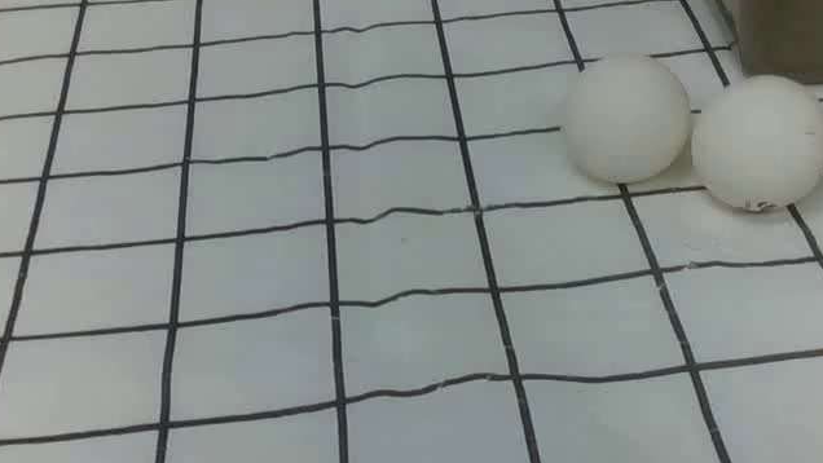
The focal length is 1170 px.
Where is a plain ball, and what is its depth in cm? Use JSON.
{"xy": [628, 119], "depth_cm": 36.1}
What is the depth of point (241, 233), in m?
0.373
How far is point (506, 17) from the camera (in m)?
0.463
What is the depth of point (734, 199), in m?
0.358
